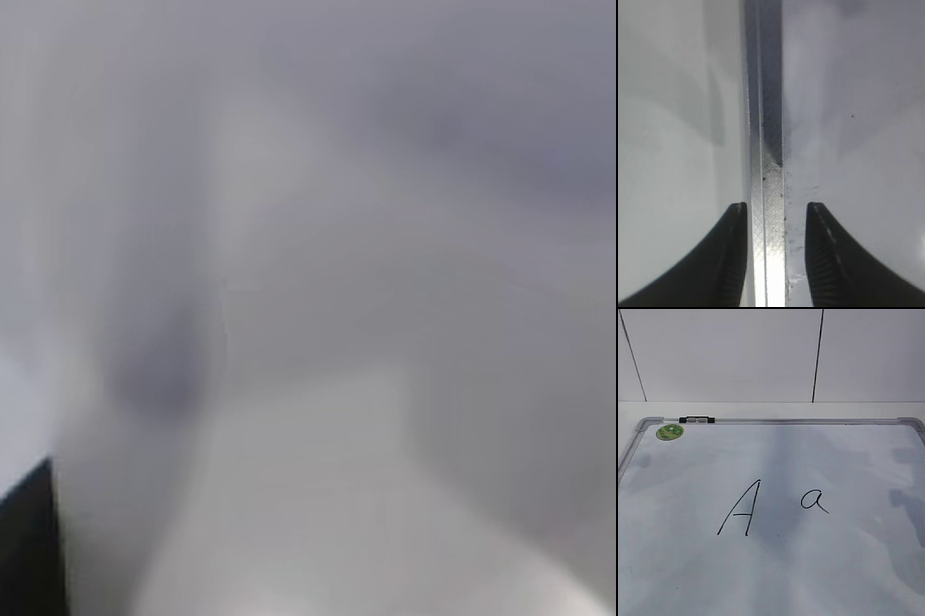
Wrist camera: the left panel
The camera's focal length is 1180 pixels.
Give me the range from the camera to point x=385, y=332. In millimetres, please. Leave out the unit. 97
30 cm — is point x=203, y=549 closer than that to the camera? yes
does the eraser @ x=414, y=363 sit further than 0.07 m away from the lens yes
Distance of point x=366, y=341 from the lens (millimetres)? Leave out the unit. 98
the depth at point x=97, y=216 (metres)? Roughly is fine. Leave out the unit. 0.10
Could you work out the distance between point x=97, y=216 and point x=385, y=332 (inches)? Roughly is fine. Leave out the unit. 1
